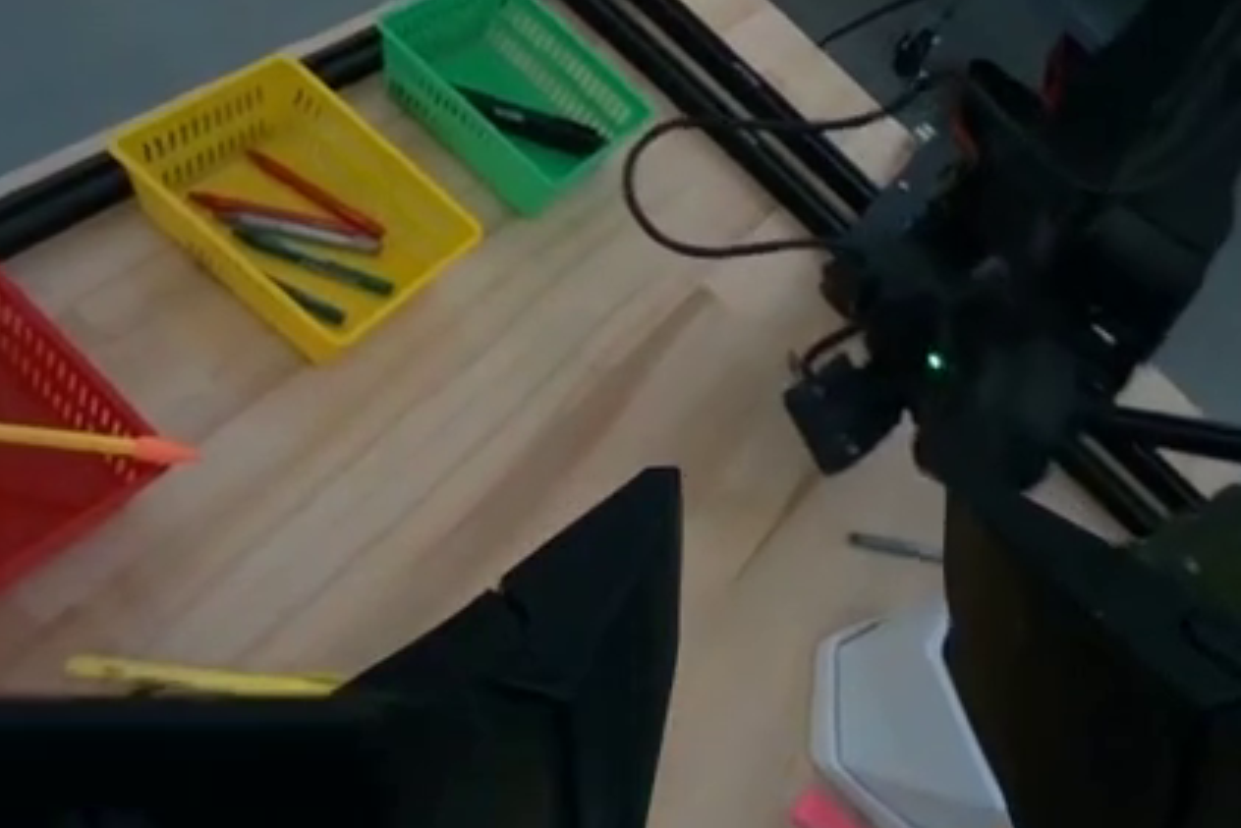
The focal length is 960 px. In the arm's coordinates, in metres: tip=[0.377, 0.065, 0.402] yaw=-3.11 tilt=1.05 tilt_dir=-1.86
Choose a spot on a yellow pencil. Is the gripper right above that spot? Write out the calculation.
Yellow pencil: at (151, 449)
Going straight down, the gripper lands: below the image
Gap right in the image ≈ -0.108 m
Gap up in the image ≈ 0.149 m
Image right, in the arm's axes = (cos(yaw), sin(yaw)) = (cos(-3.11), sin(-3.11)) = (-1.000, -0.032)
Image up, in the arm's axes = (-sin(yaw), cos(yaw)) = (0.032, -1.000)
Move = gap right × image right + gap up × image up = -0.108 × (-1.000, -0.032) + 0.149 × (0.032, -1.000) = (0.113, -0.146) m
Target = tip + move = (0.377, 0.065) + (0.113, -0.146) = (0.490, -0.081) m
Distance to move = √(0.113² + (-0.146)²) = 0.185 m
Lined up (within 0.02 m)? 0.185 ≥ 0.02, so no
